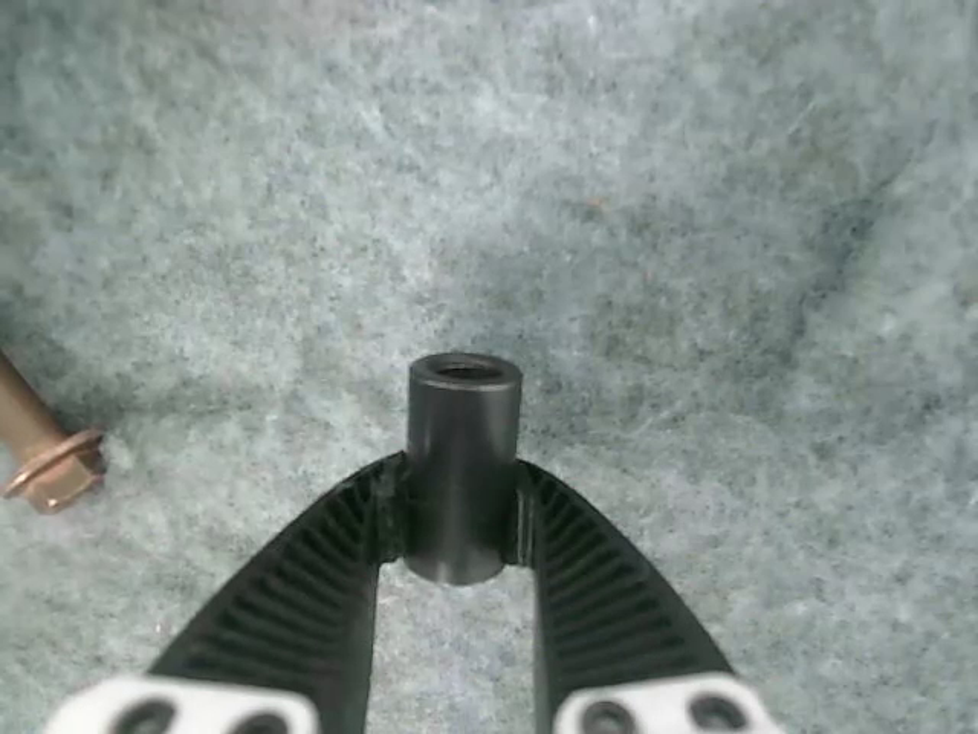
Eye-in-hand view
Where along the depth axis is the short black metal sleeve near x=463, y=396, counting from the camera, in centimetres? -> The depth is 10.9 centimetres.
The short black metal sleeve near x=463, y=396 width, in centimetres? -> I'd put it at 1.8 centimetres.
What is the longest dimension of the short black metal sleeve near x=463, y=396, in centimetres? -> It's about 3.9 centimetres long.
